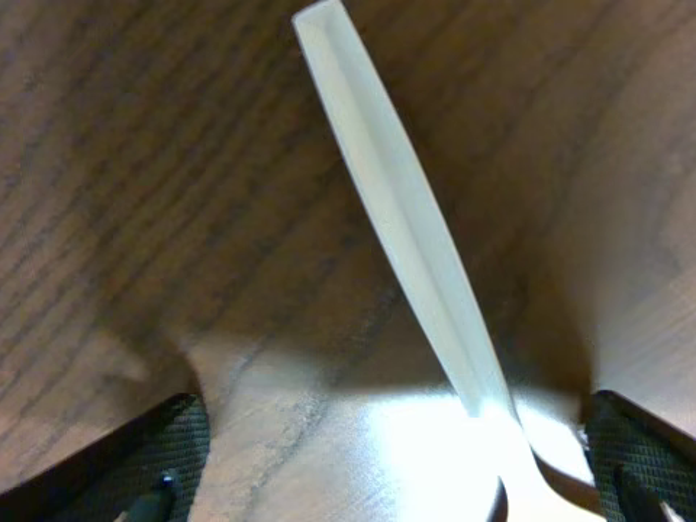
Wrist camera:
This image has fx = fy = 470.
What's the camera depth reading for pixel (35, 221)? (in cm)
Answer:
9.1 cm
I'd like the distance from the camera to pixel (560, 460). (in cm)
Answer:
9.7 cm
camera to pixel (611, 373) distance pls
(in cm)
Answer:
9.1 cm
Range to pixel (306, 373)? (in cm)
Answer:
9.6 cm
please estimate depth for pixel (643, 287)
(in cm)
Answer:
8.5 cm
Where along the depth axis is pixel (614, 485), counting from the camera? (in cm)
Answer:
8.1 cm
Let me know the depth of pixel (553, 286). (in cm)
Answer:
8.7 cm
Compute the norm of the vector from pixel (306, 373) to pixel (35, 221). (in cm)
Answer:
5.8 cm
